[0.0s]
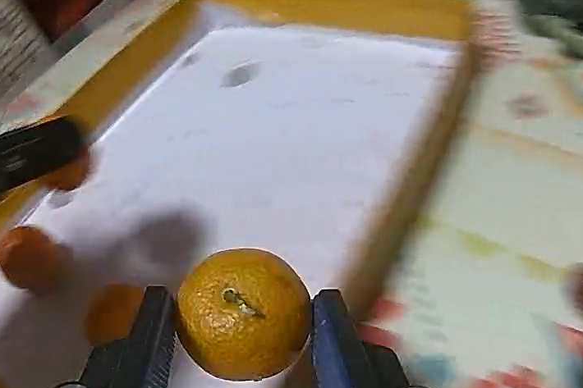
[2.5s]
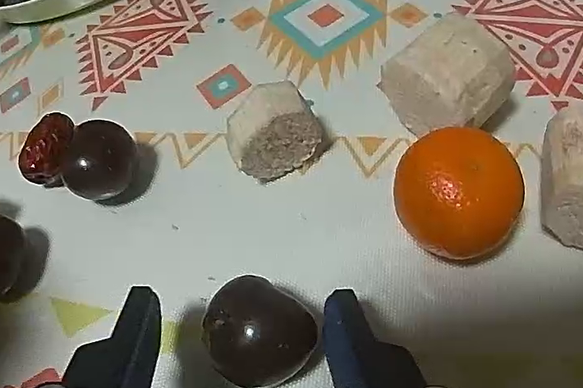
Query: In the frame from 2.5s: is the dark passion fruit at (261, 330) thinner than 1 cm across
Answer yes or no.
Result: no
